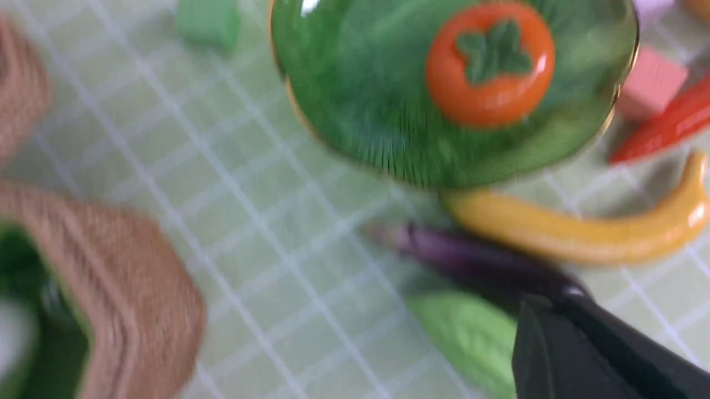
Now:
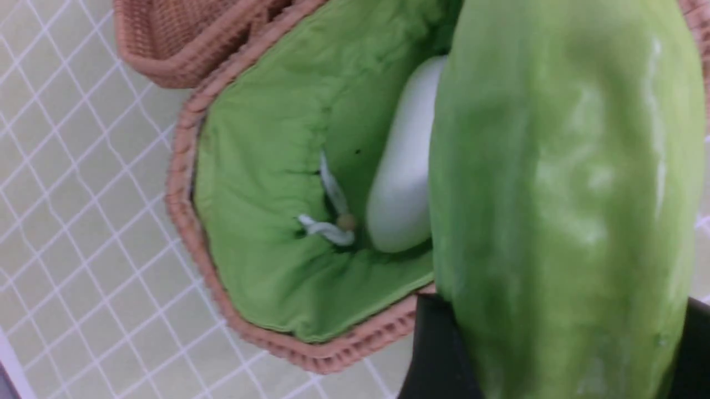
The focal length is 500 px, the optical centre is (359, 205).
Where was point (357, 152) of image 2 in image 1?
out of view
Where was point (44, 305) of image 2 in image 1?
out of view
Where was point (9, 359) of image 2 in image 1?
out of view
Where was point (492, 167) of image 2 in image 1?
moved
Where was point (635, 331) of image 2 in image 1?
moved
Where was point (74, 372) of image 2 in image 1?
out of view
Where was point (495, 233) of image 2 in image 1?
moved
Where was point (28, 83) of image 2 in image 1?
out of view
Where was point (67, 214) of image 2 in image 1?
out of view
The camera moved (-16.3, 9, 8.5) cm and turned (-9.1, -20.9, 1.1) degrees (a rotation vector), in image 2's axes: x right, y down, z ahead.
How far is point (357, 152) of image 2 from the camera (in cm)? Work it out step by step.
Same point in image 1: out of view, so can't triangulate
Depth by eye: about 32.6 cm
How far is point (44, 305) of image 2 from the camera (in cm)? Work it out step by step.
Same point in image 1: out of view, so can't triangulate
Depth by eye: about 49.6 cm
